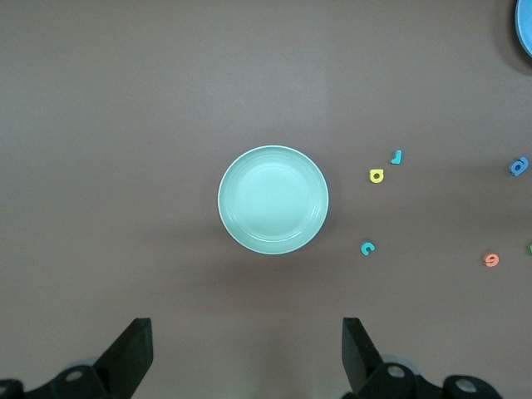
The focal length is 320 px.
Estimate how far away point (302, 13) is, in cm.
54.7
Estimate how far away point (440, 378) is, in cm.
66.7
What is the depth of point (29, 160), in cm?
58.3
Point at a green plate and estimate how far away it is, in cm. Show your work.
Pixel: (272, 193)
Edge pixels: (218, 199), (327, 199)
Apparent size = 327 - 218 = 109 px
Physical size: about 19.6 cm
Depth = focal length * physical size / apparent size = 320 * 19.6 / 109 = 57.5 cm
